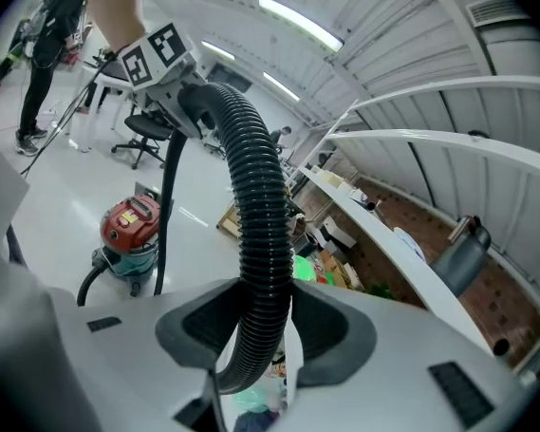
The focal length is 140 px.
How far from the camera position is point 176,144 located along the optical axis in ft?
0.639

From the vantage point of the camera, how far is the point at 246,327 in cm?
9.9

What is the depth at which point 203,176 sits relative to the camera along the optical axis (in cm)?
207.3

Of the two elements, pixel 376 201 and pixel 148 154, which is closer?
pixel 376 201

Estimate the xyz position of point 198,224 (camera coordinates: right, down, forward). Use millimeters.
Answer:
(-688, 86, 1310)

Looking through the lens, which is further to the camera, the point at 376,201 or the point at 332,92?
the point at 332,92

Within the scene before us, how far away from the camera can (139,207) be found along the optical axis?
50.9 cm

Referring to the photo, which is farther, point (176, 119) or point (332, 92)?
point (332, 92)

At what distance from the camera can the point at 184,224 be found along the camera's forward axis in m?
1.183

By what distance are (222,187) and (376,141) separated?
2077 millimetres

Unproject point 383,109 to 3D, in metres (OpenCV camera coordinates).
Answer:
(0.926, -0.846, 0.818)

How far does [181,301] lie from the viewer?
64 millimetres

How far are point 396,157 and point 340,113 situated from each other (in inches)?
139.18

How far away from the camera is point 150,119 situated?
120.0 cm

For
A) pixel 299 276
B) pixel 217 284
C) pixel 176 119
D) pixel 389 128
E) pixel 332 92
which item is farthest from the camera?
pixel 332 92

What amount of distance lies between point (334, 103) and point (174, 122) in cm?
407.0

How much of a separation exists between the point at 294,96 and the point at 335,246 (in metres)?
3.918

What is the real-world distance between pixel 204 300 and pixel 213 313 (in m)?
0.011

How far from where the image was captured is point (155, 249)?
56.3 centimetres

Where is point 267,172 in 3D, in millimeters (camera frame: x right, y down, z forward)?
(-2, -30, 95)

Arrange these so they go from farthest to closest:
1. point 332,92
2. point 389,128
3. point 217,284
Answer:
1. point 332,92
2. point 389,128
3. point 217,284

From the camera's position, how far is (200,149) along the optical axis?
9.288ft

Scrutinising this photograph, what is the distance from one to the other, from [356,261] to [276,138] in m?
2.734
